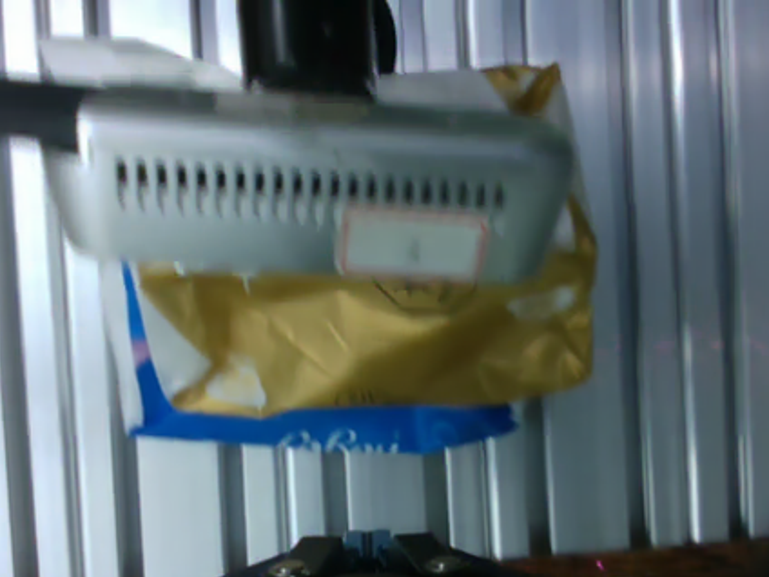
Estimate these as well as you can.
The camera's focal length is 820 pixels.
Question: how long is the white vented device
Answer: 3.3 inches.

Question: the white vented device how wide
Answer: 1.1 inches.

